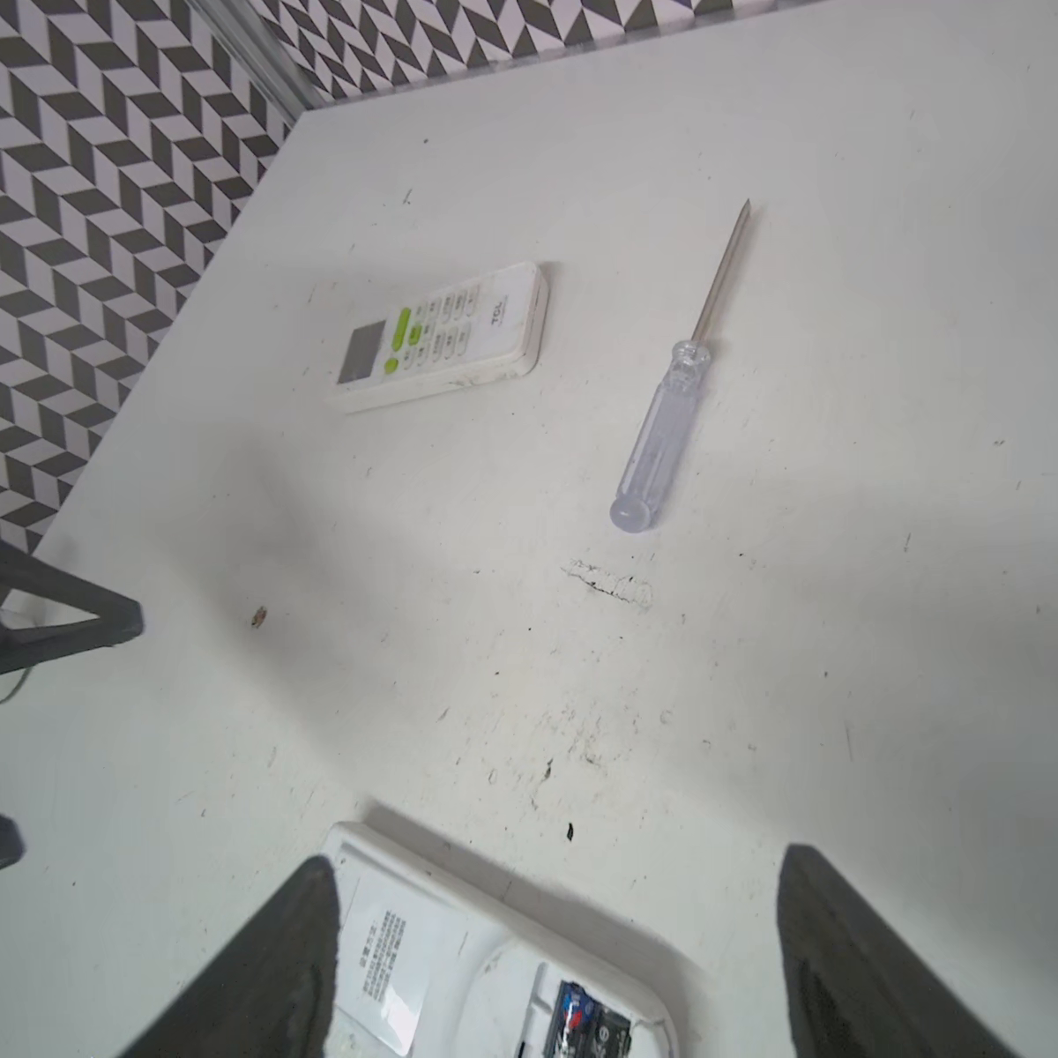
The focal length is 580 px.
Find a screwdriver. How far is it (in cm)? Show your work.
Pixel: (665, 431)
Edges: (627, 531), (750, 210)
Size in the image = √((750 − 627)² + (531 − 210)²) = 344 px
Real size ≈ 14.8 cm
Distance = focal length × real size / size in the image = 580 × 14.8 / 344 = 25.0 cm
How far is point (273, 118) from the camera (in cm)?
62.3
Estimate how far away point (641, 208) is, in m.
0.294
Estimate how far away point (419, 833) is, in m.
0.226
